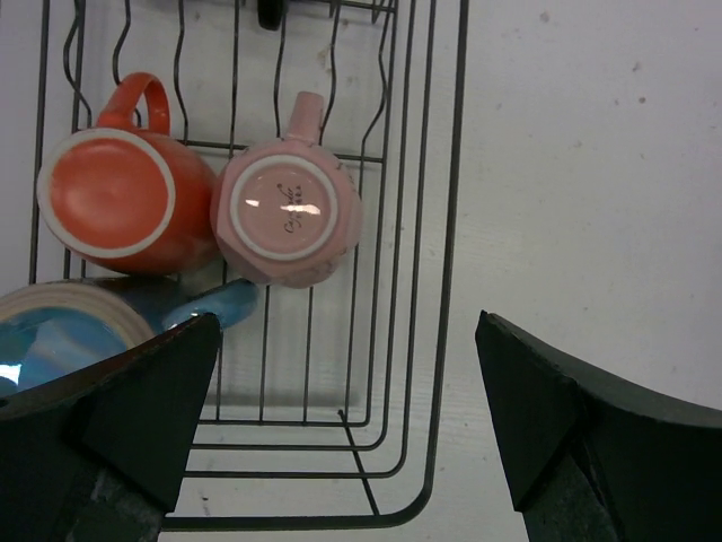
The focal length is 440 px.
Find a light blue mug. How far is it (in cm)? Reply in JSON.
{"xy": [63, 326], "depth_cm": 18.0}
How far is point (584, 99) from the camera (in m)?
0.36
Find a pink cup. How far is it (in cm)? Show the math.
Pixel: (287, 202)
Opposite edges: (260, 144), (312, 284)
Size in pixels = sqrt((312 - 260)^2 + (284 - 144)^2) = 149 px
Actual size: about 7.0 cm
Depth = focal length * actual size / size in pixels = 440 * 7.0 / 149 = 20.7 cm
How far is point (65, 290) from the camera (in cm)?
18.2
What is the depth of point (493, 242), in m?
0.35
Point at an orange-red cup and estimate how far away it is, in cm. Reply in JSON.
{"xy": [124, 192], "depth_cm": 19.4}
